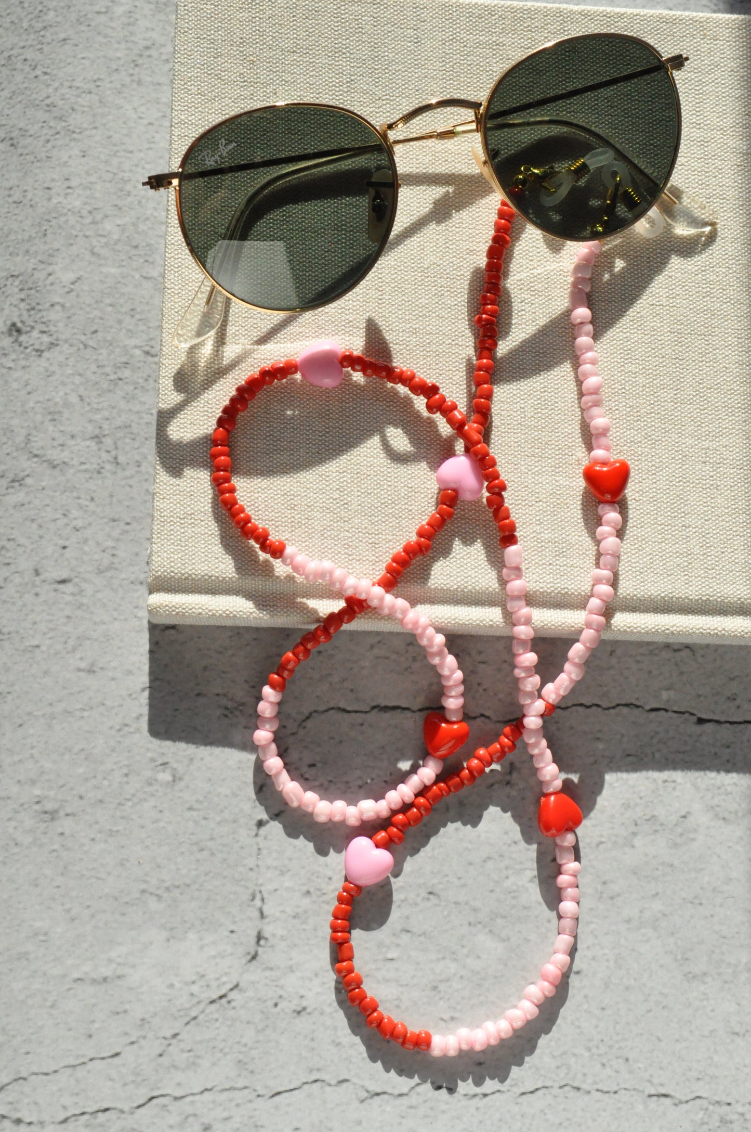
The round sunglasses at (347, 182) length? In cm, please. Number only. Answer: 12.7
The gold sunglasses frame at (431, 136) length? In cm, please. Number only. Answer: 13.4
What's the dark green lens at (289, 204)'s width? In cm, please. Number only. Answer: 5.0
